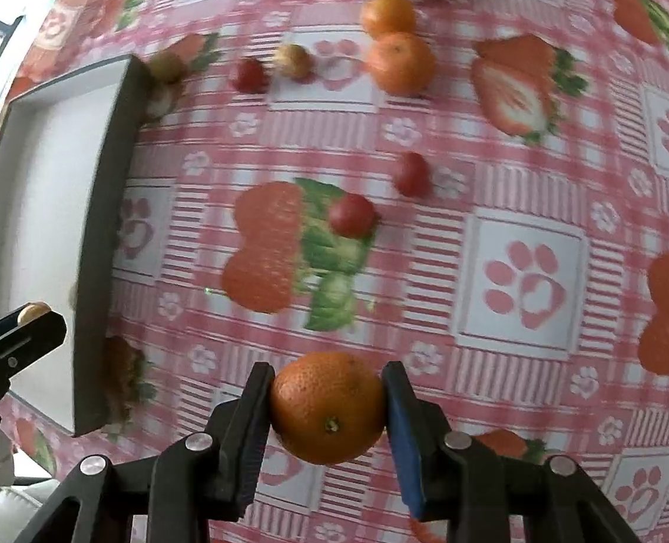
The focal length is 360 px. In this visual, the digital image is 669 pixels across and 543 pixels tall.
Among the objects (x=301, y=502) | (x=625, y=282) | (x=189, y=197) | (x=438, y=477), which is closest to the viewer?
(x=438, y=477)

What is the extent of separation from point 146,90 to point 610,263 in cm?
33.8

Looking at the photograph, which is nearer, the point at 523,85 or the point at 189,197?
the point at 523,85

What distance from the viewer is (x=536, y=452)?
0.539 ft

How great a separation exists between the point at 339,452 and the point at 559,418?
0.146m

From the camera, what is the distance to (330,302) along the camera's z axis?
19.6 centimetres

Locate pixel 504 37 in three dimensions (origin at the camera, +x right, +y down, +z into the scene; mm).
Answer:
(113, -155, 184)

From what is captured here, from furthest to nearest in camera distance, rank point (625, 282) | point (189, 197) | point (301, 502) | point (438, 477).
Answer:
point (189, 197) → point (301, 502) → point (625, 282) → point (438, 477)

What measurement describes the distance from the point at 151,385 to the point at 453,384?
0.193m

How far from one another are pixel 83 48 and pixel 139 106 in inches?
7.49

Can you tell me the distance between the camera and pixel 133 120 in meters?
0.222

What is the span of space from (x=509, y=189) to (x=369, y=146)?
0.082m

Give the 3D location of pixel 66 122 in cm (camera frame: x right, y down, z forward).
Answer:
(-25.6, -14.6, 25.6)

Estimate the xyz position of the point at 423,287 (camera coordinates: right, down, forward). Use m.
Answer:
(0.046, 0.008, 0.186)

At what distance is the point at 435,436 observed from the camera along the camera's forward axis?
0.260 ft

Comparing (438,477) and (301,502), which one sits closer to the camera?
(438,477)

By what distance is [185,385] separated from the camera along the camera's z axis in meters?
0.211

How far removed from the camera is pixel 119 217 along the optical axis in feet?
0.763

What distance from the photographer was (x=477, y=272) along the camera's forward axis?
0.181 m

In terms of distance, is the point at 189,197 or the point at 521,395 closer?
the point at 521,395

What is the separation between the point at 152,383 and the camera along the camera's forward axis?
0.712 ft

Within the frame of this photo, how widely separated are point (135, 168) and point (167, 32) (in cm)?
13.5

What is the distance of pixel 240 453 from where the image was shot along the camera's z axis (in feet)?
0.243
